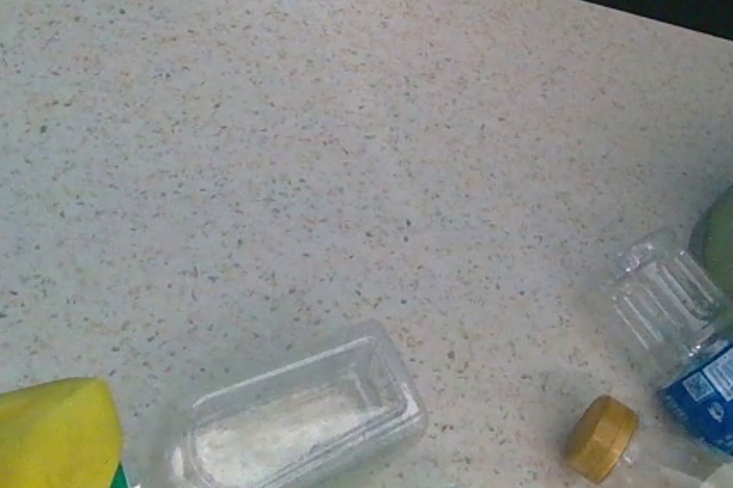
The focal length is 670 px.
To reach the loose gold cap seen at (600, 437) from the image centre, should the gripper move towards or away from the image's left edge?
away from
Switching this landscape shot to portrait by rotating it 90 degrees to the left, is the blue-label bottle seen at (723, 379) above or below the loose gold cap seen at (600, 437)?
above
